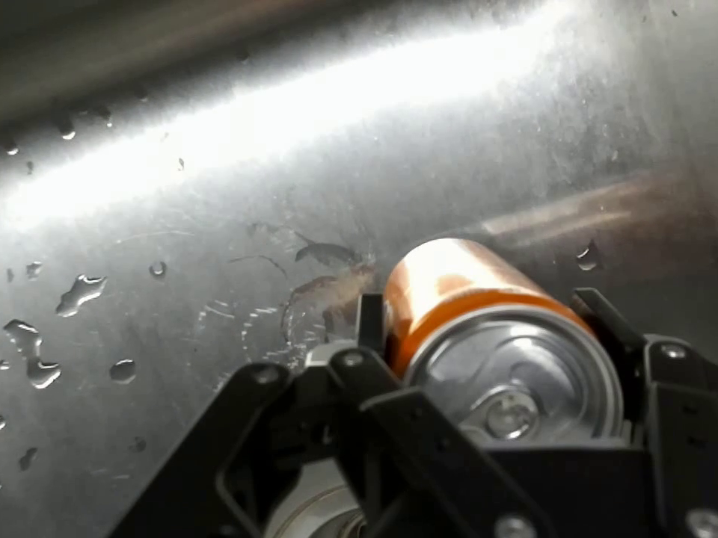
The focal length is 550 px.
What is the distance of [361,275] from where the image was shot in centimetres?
22.3

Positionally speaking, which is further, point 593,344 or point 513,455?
point 593,344

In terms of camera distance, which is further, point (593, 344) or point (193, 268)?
point (193, 268)

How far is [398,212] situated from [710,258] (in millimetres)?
123

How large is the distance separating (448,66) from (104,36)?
133 millimetres

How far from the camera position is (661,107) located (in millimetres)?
205

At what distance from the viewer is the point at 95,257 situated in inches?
8.94

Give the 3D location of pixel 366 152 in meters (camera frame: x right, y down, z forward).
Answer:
(0.003, -0.046, 0.218)

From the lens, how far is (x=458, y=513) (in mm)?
73

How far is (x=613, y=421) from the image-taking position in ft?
0.42

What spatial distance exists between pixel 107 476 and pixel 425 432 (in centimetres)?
19.4

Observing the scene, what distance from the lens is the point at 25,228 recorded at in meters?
0.23

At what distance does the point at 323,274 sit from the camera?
0.22 meters

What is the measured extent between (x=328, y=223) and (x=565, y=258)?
0.315 ft

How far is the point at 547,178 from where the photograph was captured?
21.3 cm

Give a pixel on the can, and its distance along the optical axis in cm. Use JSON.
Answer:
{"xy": [478, 299], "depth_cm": 13.1}

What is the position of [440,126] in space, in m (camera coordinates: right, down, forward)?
(0.032, -0.056, 0.215)

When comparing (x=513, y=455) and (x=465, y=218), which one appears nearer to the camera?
(x=513, y=455)
